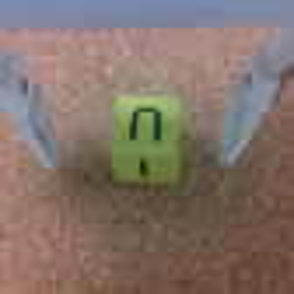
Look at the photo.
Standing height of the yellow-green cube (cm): 4.0
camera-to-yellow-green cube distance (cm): 17.7
